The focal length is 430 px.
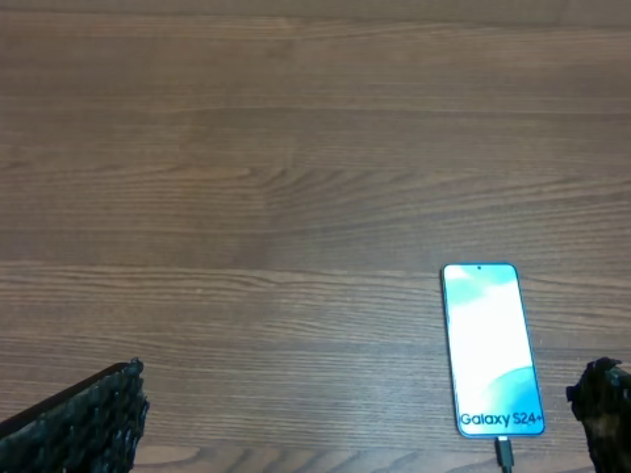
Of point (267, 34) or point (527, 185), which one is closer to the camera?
point (527, 185)

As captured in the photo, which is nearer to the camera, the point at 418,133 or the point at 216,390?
the point at 216,390

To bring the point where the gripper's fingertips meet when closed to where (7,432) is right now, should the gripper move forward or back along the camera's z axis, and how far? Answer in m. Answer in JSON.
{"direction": "back", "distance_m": 0.028}

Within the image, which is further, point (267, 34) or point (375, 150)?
point (267, 34)

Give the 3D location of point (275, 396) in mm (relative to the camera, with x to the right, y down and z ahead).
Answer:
(-35, 142, 382)

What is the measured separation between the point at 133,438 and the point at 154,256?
369 millimetres

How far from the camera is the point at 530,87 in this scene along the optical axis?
520 mm

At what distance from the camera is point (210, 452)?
366mm

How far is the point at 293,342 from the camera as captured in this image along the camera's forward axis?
1.315 feet

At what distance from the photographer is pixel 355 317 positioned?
1.336ft

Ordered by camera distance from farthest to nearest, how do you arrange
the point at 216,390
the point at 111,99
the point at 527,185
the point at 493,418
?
the point at 111,99 > the point at 527,185 > the point at 216,390 > the point at 493,418

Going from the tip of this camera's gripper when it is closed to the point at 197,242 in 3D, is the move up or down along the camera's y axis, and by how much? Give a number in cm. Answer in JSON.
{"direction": "up", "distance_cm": 2.8}

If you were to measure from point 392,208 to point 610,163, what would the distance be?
0.866 feet

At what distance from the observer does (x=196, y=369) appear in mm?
395

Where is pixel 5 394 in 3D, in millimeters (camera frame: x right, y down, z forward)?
(-273, 140, 397)

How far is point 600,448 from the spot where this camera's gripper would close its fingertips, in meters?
0.05

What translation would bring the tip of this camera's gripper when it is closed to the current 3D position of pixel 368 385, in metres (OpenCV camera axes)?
(0.042, 0.100, 0.285)

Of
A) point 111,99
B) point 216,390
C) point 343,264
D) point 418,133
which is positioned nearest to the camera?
point 216,390

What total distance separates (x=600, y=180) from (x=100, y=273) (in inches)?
21.46

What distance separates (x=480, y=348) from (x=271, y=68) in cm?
41.6

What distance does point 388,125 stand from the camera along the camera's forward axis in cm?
50.4

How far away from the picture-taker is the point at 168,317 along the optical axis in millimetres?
418

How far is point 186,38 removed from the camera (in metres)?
0.58

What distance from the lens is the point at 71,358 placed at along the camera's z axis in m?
0.41

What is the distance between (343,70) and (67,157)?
0.34 metres

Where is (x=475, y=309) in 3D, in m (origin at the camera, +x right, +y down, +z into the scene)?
(0.153, 0.070, 0.397)

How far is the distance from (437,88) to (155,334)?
1.396 ft
